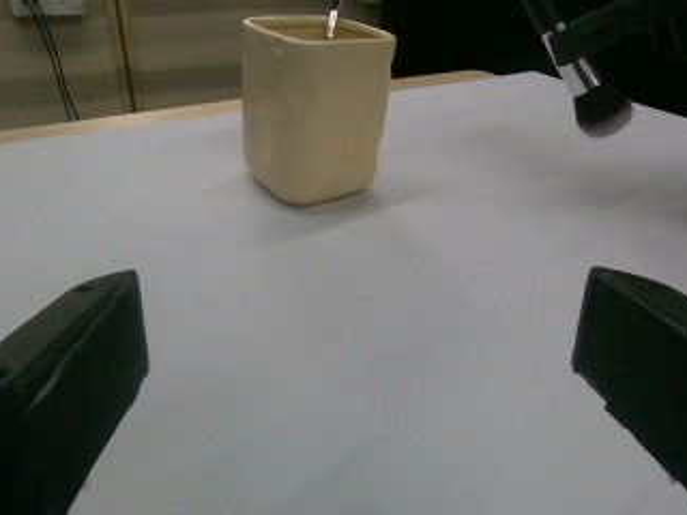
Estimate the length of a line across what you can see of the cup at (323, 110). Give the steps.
True span ≈ 9.5 cm
Opposite edges: (243, 110), (385, 110)
Span in the image = 385 − 243 = 142 px
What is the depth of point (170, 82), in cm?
149.2
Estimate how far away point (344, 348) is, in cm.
22.2
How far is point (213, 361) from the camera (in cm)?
21.0
